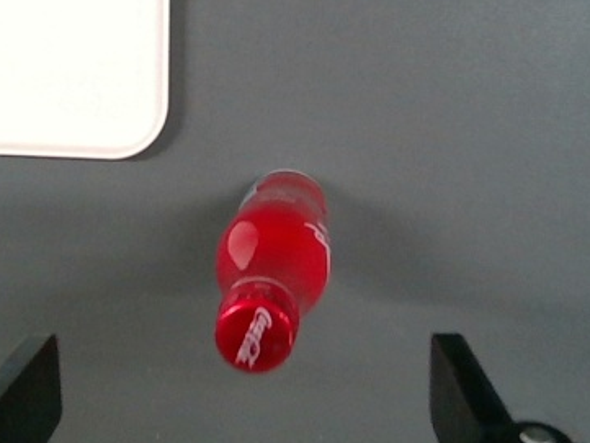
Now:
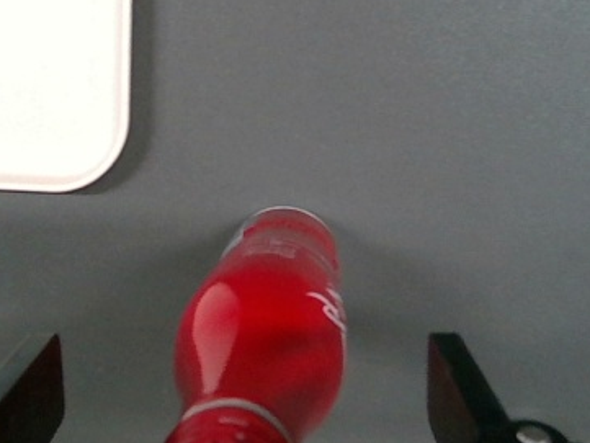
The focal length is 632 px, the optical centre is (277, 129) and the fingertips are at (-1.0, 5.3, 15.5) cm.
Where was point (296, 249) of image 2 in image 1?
[296, 198]
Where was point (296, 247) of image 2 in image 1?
[296, 197]
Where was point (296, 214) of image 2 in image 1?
[295, 175]
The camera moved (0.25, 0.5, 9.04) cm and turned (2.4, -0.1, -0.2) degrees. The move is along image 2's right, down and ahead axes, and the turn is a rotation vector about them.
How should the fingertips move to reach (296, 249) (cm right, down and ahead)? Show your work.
Same point in image 1: (296, 198)
Lens distortion: small
Corrected for the turn = (296, 198) rotated by (-2.4, 0.1, 0.2) degrees = (297, 225)
Parallax in y = 225 - 249 = -24 px
Pixels from centre = 225 - 129 = 96 px
Depth = (focal length * move down - pixels from centre * move ahead) / parallax = (632 * 0.5 - 96 * 9.04) / (-24) = (316 - 867.84) / (-24) = -551.84 / (-24) = 23.0 cm
Right of the camera = (x - centre x) * depth / focal length = (296 - 277) * 23.0 / 632 = 0.7 cm
Down from the camera = (y - centre y) * depth / focal length = (249 - 129) * 23.0 / 632 = 4.4 cm
Offset = (right, down, depth) - fingertips = (0.7, 4.4, 23.0) - (-1.0, 5.3, 15.5) = (1.7, -0.9, 7.5) cm
Between the fingers? no
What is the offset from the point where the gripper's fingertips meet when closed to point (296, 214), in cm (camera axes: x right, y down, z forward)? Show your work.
Same point in image 1: (295, 175)
Lens distortion: small
Corrected for the turn = (295, 175) rotated by (-2.4, 0.1, 0.2) degrees = (296, 202)
Parallax in y = 202 - 214 = -12 px
Pixels from centre = 202 - 129 = 73 px
Depth = (focal length * move down - pixels from centre * move ahead) / parallax = (632 * 0.5 - 73 * 9.04) / (-12) = (316 - 659.92) / (-12) = -343.92 / (-12) = 28.7 cm
Right of the camera = (x - centre x) * depth / focal length = (296 - 277) * 28.7 / 632 = 0.9 cm
Down from the camera = (y - centre y) * depth / focal length = (214 - 129) * 28.7 / 632 = 3.9 cm
Offset = (right, down, depth) - fingertips = (0.9, 3.9, 28.7) - (-1.0, 5.3, 15.5) = (1.9, -1.4, 13.2) cm
Between the fingers? no
